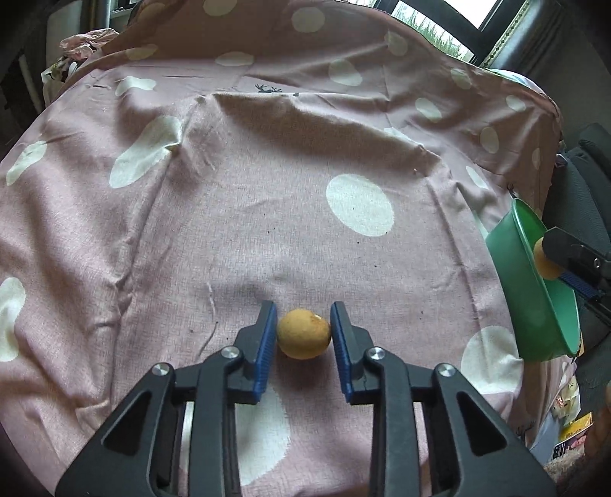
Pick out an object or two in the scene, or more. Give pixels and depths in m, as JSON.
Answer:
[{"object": "small round yellow-brown fruit", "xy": [304, 338], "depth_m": 0.104}, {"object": "pink polka-dot cloth", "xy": [267, 191], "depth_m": 0.173}]

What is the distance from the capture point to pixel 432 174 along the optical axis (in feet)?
0.78

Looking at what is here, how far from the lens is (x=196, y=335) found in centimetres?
10.8

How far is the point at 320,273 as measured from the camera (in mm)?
152

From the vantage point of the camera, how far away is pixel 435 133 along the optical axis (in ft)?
1.24

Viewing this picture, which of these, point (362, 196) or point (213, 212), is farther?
point (362, 196)

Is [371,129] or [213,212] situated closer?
[213,212]

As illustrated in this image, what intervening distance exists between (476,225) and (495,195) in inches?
10.01

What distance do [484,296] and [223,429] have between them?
0.21m

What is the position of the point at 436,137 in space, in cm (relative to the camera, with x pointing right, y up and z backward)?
(25.6, 22.2, -37.1)

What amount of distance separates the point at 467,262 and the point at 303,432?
189 mm

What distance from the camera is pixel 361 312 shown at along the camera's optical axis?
146 mm

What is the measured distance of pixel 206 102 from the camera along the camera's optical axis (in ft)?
0.53

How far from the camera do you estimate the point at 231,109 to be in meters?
0.18

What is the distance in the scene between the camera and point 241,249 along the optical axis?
0.469 ft

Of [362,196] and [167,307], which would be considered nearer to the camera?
[167,307]

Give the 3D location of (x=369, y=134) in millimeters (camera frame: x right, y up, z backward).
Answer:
(67, 122, -220)

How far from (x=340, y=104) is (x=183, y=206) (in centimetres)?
24.5
